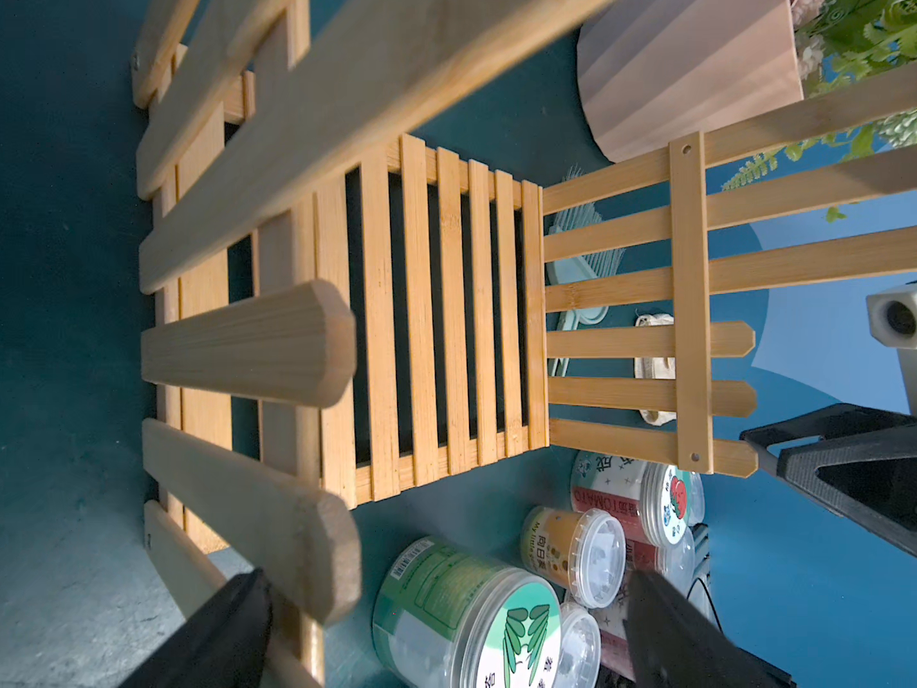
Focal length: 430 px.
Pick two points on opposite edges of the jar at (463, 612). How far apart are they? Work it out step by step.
Real size ~ 11.0 cm
Edges: (373, 612), (558, 612)
Apparent size = 558 - 373 = 185 px
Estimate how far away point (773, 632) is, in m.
0.65
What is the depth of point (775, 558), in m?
0.64
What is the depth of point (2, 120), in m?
0.16
